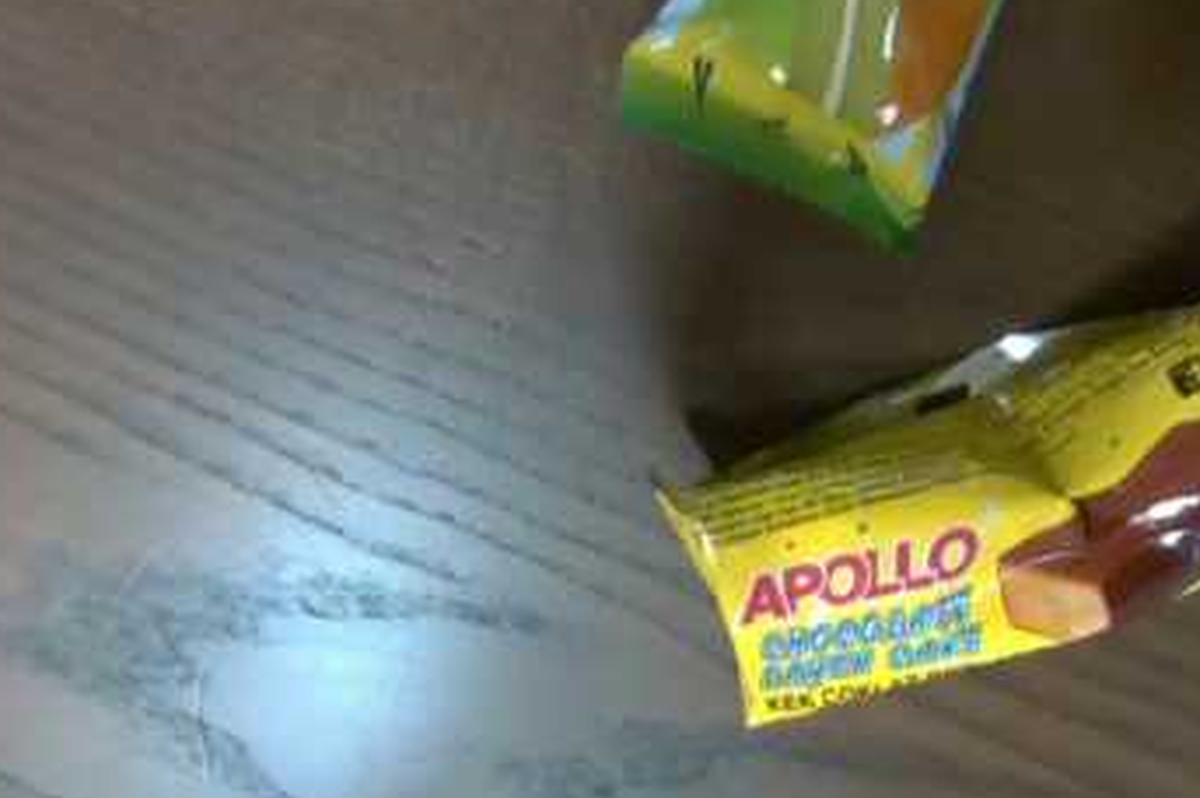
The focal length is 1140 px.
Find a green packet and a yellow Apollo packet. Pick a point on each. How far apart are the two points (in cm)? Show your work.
Green packet: pixel (806, 57), depth ≈ 16.5 cm
Yellow Apollo packet: pixel (1124, 460), depth ≈ 17.7 cm
Offset across the image ≈ 7.7 cm
Depth offset = 17.7 - 16.5 = 1.2 cm
Distance = sqrt(offset across the image^2 + depth offset^2) = sqrt(7.7^2 + 1.2^2) = 7.8 cm
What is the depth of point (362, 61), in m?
0.19
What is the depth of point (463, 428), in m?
0.20
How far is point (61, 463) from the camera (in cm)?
21.0
